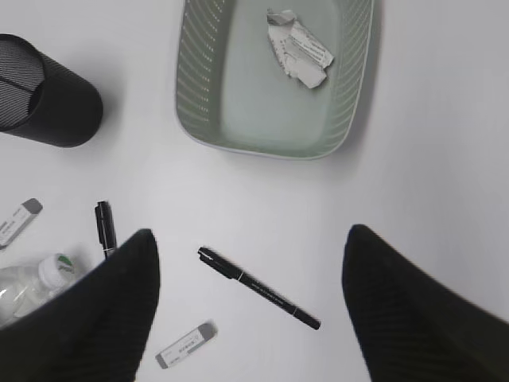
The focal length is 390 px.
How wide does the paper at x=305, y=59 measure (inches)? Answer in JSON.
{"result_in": 1.7}
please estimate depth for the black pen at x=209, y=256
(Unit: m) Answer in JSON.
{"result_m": 0.389}
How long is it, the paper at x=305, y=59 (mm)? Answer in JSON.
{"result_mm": 88}
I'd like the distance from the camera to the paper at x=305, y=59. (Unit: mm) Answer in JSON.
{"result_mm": 391}
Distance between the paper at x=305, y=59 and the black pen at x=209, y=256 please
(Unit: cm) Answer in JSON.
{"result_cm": 21.9}
